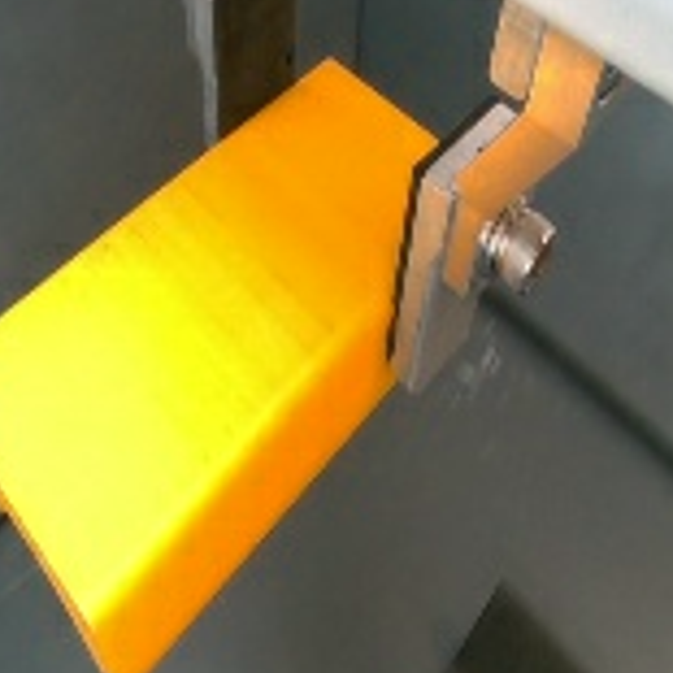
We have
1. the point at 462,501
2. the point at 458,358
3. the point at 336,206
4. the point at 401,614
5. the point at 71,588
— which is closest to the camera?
the point at 71,588

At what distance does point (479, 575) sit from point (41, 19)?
0.315m

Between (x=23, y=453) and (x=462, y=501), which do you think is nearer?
(x=23, y=453)

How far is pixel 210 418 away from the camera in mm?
110

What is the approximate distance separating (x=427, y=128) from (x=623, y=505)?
20.3 cm

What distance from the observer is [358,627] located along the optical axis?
33.9 centimetres

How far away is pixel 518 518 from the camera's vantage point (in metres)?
0.366

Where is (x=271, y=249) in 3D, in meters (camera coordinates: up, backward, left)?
(0.012, -0.131, 0.013)

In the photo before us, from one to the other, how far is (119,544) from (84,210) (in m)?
0.299

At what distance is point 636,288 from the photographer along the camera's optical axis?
1.252 feet

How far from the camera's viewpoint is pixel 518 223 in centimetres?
11.0

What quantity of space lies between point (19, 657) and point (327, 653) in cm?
15.6

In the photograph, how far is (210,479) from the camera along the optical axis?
10.5 cm

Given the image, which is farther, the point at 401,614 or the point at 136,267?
the point at 401,614

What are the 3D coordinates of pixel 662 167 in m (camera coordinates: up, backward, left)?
(0.067, -0.375, -0.172)

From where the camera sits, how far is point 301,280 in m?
0.127

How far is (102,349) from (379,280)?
2.02 inches

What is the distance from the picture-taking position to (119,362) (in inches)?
4.50

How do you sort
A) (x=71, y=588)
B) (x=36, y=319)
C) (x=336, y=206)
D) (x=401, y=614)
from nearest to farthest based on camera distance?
(x=71, y=588) → (x=36, y=319) → (x=336, y=206) → (x=401, y=614)

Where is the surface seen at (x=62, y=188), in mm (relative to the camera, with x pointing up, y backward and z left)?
(60, -361, 148)

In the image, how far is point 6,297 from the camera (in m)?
0.347

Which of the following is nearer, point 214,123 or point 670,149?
point 214,123

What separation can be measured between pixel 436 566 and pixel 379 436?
0.064 m
